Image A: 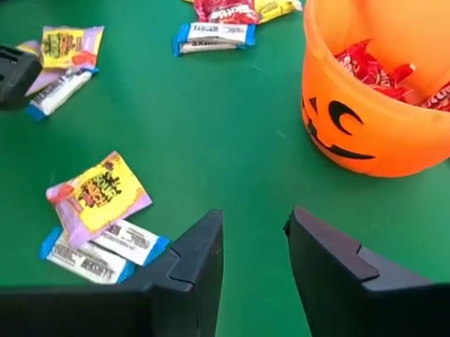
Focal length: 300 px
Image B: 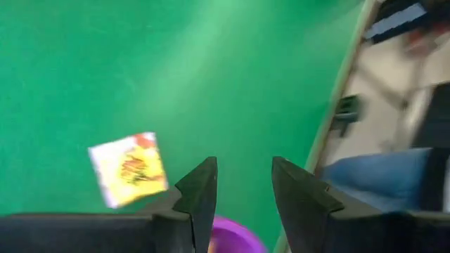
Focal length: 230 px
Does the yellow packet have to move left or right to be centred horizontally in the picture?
right
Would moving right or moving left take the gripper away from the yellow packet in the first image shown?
right
